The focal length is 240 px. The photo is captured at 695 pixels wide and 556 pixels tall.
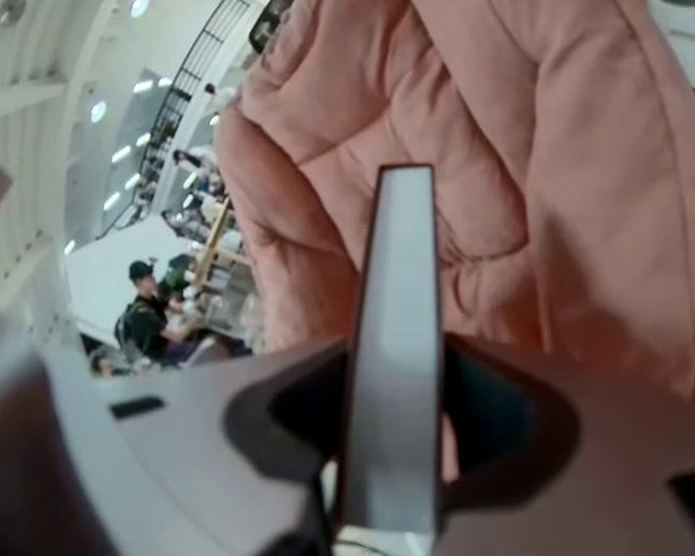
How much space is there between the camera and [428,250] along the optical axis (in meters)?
0.094

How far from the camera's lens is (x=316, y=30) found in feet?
0.675

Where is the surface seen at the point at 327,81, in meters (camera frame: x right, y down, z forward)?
(-0.041, -0.265, 0.259)

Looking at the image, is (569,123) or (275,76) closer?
(569,123)

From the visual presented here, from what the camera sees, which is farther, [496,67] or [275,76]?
[275,76]

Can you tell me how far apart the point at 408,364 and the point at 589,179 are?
14.7 centimetres

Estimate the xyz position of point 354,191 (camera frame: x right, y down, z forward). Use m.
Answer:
(0.009, -0.149, 0.396)

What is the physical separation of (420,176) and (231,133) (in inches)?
19.11

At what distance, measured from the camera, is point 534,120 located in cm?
13.1

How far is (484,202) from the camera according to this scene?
254 mm

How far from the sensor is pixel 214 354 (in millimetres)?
163

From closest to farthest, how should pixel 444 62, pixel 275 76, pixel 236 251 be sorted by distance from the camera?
pixel 444 62 < pixel 275 76 < pixel 236 251

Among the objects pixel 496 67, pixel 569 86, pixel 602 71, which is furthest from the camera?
pixel 496 67

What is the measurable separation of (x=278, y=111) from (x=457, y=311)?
44.4 cm

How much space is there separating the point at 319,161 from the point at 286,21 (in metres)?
0.239

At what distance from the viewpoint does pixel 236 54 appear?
3808mm

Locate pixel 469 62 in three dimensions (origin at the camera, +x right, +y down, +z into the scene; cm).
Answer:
(10.4, -19.2, 13.7)

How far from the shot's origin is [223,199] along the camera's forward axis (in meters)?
2.242

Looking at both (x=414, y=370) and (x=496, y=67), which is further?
(x=496, y=67)

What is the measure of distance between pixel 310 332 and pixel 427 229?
14.81 inches

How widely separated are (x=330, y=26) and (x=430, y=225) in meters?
0.305

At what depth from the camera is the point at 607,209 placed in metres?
0.080

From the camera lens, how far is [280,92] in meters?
0.307
